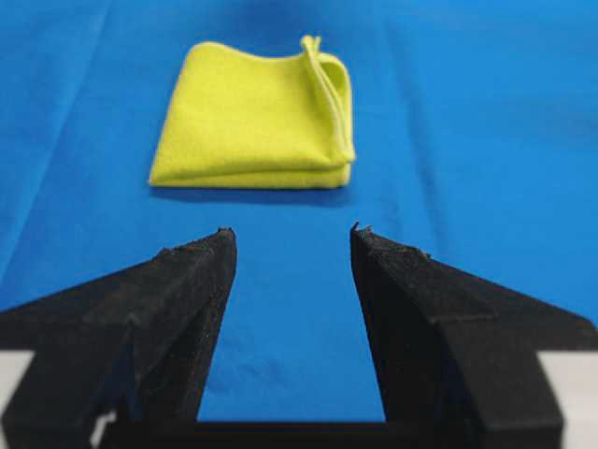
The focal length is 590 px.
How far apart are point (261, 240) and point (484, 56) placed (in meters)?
0.281

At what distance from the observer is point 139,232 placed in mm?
390

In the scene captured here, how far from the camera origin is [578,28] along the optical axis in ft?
1.817

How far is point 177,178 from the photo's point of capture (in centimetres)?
41.4

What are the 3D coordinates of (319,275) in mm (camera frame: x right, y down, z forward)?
(19, 34, 365)

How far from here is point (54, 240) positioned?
38.5cm

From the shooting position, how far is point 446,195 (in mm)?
404

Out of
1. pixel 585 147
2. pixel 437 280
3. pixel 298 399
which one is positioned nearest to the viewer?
pixel 437 280

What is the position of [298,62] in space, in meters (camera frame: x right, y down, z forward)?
(0.008, -0.124, 0.467)

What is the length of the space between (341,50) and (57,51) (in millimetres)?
257

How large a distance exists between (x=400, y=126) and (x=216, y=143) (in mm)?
142

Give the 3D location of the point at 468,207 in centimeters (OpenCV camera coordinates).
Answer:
(12.0, -0.9, 39.6)

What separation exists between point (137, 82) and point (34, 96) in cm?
8.5

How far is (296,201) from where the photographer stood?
0.407 meters

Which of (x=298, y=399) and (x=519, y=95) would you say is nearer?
(x=298, y=399)

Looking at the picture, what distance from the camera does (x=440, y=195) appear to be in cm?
40.3

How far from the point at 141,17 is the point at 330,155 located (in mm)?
293

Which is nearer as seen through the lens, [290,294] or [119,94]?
[290,294]

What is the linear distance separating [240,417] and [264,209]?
14.4 centimetres

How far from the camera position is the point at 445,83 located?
1.613 ft

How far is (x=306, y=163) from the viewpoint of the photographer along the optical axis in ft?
1.314

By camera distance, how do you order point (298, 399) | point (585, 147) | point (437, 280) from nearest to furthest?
1. point (437, 280)
2. point (298, 399)
3. point (585, 147)

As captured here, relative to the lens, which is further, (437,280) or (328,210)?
(328,210)
